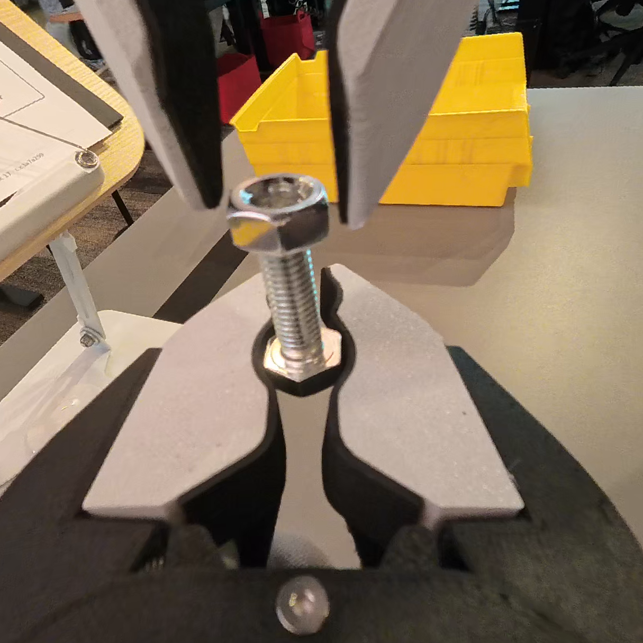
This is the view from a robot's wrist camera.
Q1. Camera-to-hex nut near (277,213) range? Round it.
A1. Somewhere near 7 cm.

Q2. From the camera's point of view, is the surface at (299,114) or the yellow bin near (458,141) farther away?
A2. That's the surface at (299,114).

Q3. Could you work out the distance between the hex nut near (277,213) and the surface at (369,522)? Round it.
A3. My estimate is 5 cm.

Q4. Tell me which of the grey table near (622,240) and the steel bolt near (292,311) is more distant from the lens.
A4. The grey table lies farther out.

